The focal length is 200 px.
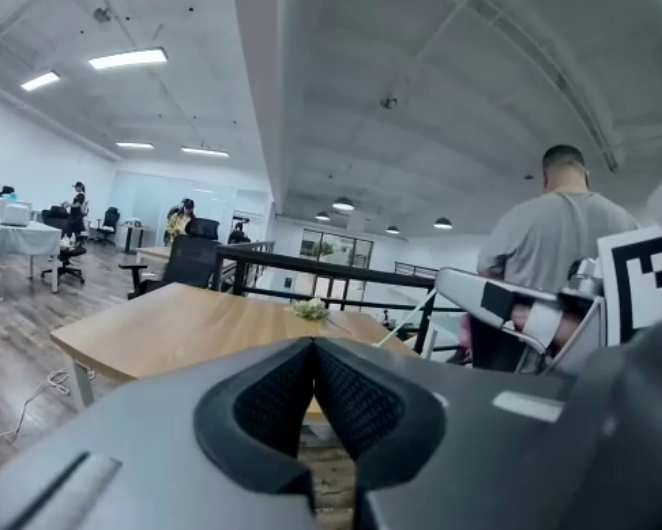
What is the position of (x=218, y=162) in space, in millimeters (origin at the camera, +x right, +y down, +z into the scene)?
(-3209, -2883, 4923)

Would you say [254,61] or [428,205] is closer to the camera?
[254,61]

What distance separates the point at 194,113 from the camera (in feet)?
11.144

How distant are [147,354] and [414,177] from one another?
6531 millimetres

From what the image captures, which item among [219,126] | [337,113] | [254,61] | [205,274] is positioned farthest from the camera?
[219,126]

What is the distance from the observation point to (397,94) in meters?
2.525

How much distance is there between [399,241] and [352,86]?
20.692 feet

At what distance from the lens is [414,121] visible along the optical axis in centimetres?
311.8

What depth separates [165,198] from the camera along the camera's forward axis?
4.527 m

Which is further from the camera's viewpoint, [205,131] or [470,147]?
[205,131]

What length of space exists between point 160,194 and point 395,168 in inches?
263.43

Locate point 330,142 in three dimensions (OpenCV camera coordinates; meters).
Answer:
(0.013, -2.919, 4.377)

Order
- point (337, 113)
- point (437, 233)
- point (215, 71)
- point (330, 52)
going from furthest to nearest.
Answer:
point (437, 233), point (337, 113), point (215, 71), point (330, 52)

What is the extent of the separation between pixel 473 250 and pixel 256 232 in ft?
22.089

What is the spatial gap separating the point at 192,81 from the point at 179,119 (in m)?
1.767

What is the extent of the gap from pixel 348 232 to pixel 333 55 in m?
5.691

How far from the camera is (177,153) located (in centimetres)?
446.2

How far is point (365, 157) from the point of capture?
4.848 metres

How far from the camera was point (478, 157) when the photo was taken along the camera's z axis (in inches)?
145.80

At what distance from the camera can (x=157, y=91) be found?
245.3 centimetres

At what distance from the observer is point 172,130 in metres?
4.005

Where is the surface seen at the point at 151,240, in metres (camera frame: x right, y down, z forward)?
(-5.006, -0.569, 4.556)

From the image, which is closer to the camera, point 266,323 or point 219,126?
point 266,323
